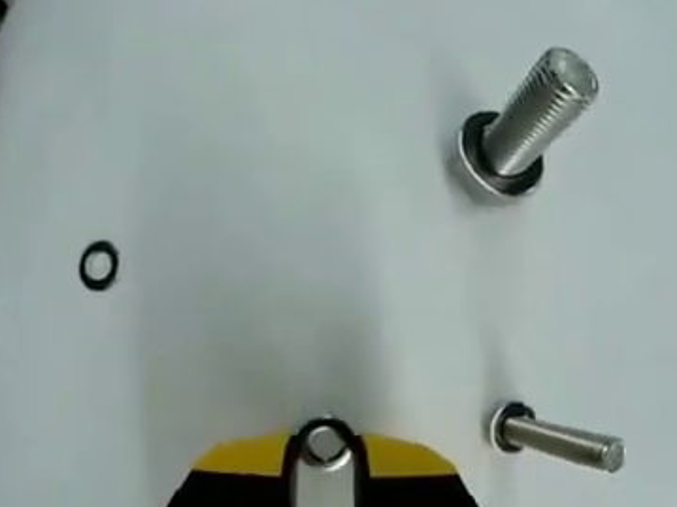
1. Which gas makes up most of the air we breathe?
Nitrogen
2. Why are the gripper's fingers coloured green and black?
They aren't green and black; the fingers are yellow and black.
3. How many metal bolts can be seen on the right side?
There are two bolts on the right side.
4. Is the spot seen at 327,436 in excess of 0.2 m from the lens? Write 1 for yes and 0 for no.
0
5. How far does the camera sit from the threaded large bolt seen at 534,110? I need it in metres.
around 0.102 m
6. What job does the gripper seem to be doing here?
Putting rings onto bolts
